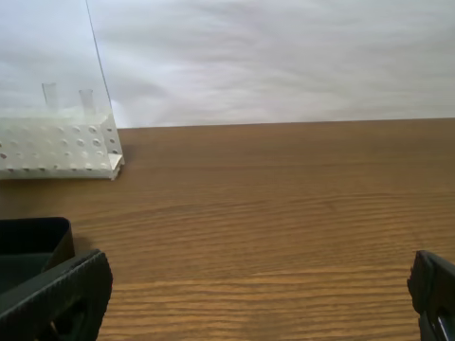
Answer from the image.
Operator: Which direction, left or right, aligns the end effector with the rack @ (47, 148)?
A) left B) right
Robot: A) left
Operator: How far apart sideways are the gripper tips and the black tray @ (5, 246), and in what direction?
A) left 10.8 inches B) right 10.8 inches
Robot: A) left 10.8 inches
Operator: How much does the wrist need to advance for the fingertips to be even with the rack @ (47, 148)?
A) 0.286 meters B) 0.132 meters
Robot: A) 0.286 meters
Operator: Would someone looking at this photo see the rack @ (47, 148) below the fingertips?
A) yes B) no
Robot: B) no
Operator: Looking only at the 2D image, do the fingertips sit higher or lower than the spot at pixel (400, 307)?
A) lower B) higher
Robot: B) higher
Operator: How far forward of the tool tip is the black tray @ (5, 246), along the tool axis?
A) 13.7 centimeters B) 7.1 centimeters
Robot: A) 13.7 centimeters
